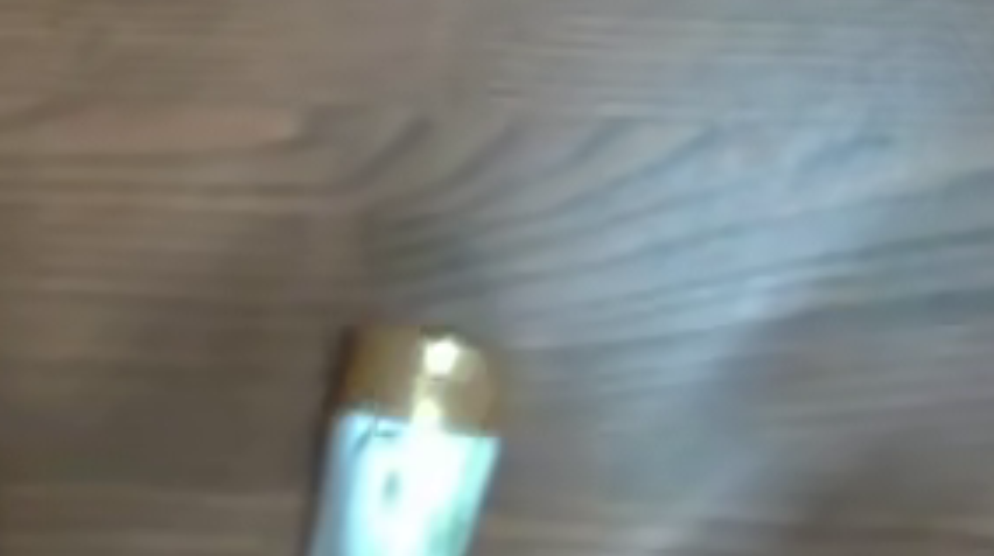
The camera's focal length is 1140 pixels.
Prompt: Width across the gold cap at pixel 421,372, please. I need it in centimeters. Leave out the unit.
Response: 2.4

